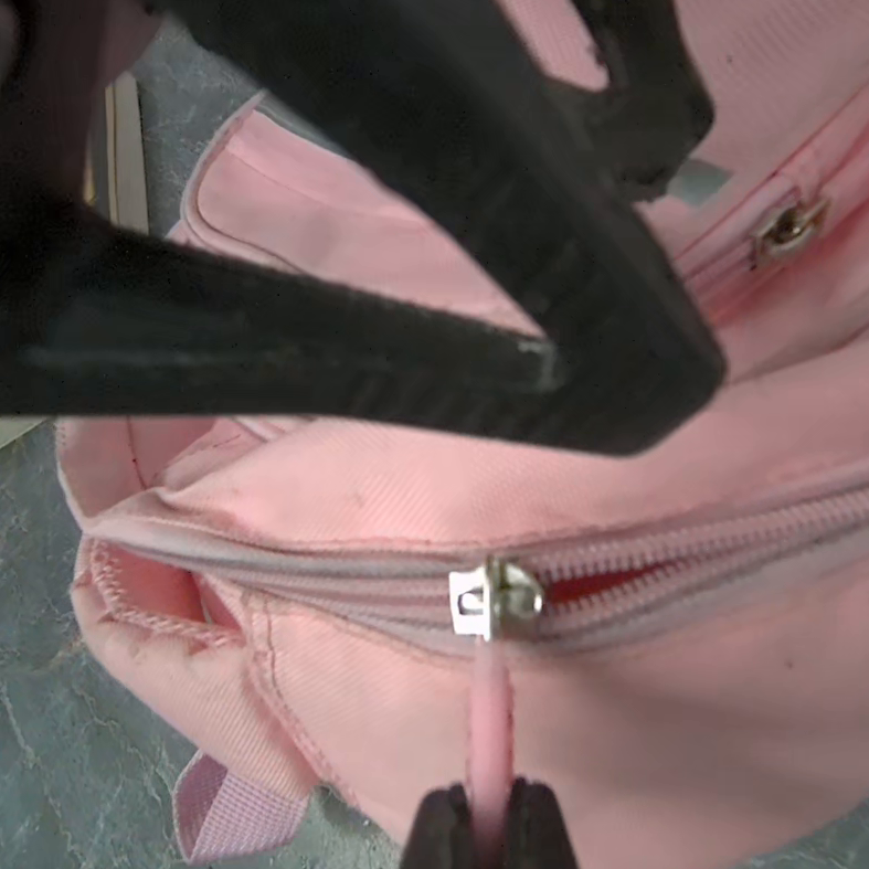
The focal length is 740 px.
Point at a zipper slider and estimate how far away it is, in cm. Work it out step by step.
Pixel: (496, 596)
Opposite edges: (451, 614), (540, 583)
Size in pixels = sqrt((540 - 451)**2 + (614 - 583)**2) = 94 px
Physical size ~ 1.3 cm
Depth = focal length * physical size / size in pixels = 740 * 1.3 / 94 = 10.2 cm
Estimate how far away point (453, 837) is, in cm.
8.2
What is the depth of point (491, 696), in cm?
9.5
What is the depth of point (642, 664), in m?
0.107
